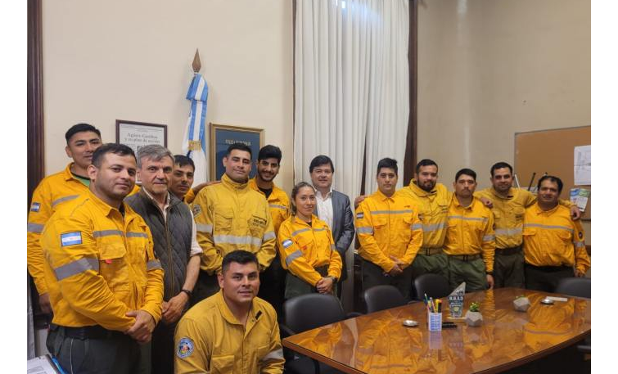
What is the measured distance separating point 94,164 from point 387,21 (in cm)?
431

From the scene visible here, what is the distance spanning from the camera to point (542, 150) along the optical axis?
5.38m

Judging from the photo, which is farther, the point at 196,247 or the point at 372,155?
the point at 372,155

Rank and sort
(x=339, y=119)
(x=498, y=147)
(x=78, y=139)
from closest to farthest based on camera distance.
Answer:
(x=78, y=139), (x=339, y=119), (x=498, y=147)

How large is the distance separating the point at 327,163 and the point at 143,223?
208cm

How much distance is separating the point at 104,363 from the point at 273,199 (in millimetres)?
1958

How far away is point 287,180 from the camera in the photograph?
456cm

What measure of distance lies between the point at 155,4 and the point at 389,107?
116 inches

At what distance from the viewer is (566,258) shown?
431 centimetres

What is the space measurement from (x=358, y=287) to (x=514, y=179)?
2505mm

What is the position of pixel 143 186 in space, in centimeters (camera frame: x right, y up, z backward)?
(-97, 0, -261)

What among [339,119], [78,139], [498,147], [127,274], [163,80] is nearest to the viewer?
[127,274]

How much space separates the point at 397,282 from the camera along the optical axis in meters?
4.08

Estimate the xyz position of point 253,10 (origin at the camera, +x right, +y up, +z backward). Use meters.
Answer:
(-0.54, 1.70, -4.29)

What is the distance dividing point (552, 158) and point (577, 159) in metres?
0.27

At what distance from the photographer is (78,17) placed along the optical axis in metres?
3.29

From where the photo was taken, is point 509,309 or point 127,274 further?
point 509,309

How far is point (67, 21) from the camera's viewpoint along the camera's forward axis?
324 cm

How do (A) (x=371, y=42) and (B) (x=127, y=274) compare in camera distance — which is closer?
(B) (x=127, y=274)

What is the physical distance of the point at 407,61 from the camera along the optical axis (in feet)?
18.7

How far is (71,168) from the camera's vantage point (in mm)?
2801

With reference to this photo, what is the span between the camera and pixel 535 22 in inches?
216

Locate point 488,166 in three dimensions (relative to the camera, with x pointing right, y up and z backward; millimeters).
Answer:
(2402, 274, -5961)
